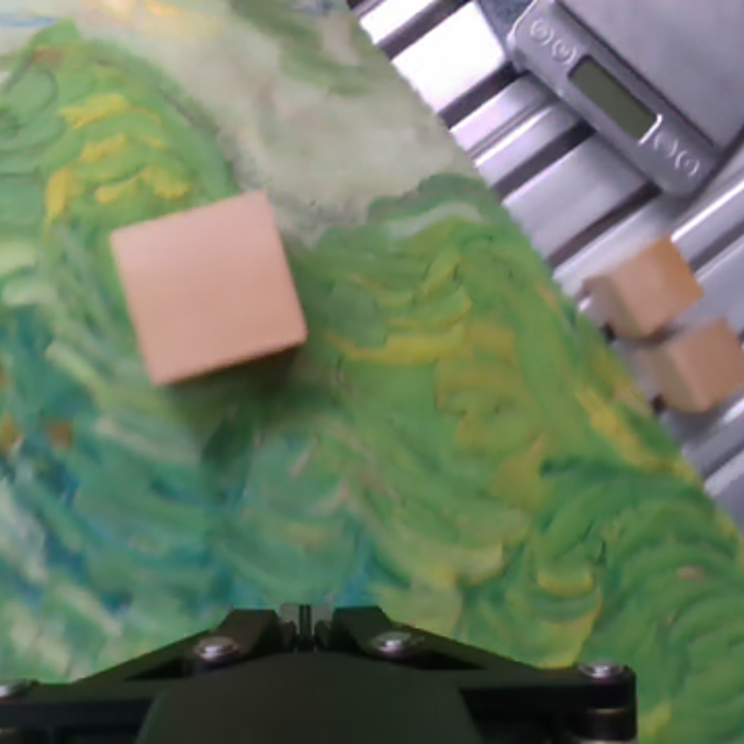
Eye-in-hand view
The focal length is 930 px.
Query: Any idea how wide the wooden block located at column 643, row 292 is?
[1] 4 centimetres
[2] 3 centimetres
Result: [1]
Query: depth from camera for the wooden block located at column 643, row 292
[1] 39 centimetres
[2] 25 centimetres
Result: [1]
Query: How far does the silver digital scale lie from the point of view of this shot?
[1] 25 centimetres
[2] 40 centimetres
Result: [2]
